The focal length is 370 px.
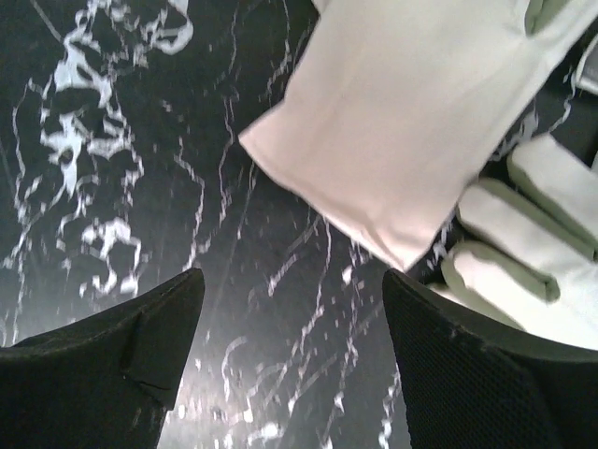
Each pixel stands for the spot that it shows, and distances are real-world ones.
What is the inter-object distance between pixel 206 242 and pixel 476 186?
162 mm

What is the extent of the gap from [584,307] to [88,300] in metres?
0.29

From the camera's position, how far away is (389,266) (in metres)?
0.23

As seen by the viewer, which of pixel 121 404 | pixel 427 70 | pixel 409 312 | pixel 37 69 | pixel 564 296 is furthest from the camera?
pixel 564 296

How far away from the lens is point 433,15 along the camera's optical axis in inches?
7.80

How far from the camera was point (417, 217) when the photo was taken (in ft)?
0.71

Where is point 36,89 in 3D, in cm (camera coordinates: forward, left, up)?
(18.1, 13.1, 6.9)

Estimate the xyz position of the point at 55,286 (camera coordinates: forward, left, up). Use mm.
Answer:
(195, 131, -31)

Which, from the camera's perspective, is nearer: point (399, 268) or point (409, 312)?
point (409, 312)

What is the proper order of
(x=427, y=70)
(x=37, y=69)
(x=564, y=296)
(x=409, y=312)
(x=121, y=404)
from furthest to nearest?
(x=564, y=296) → (x=427, y=70) → (x=37, y=69) → (x=409, y=312) → (x=121, y=404)

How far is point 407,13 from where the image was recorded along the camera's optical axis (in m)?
0.20

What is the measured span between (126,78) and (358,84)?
0.397ft

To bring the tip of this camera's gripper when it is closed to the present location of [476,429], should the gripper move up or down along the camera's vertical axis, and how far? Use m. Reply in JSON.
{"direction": "down", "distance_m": 0.021}

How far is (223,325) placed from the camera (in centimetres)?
21.4

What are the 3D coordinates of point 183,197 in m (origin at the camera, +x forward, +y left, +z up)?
(0.200, 0.063, 0.017)

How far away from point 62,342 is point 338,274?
0.17 meters

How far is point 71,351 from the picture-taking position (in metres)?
0.07

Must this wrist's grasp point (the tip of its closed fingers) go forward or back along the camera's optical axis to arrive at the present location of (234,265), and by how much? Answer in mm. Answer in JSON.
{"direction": "forward", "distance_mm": 61}

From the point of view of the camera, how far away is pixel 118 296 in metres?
0.20

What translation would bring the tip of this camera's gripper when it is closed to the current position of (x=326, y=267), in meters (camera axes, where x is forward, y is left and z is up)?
(0.070, -0.019, -0.003)

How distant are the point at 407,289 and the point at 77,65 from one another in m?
0.19

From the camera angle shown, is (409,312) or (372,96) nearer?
(409,312)

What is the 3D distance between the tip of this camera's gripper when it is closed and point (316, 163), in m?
0.07

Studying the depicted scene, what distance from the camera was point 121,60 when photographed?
7.31 inches

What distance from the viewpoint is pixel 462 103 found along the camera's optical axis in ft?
0.70

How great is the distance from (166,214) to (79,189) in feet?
0.15

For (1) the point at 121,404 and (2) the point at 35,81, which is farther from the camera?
(2) the point at 35,81
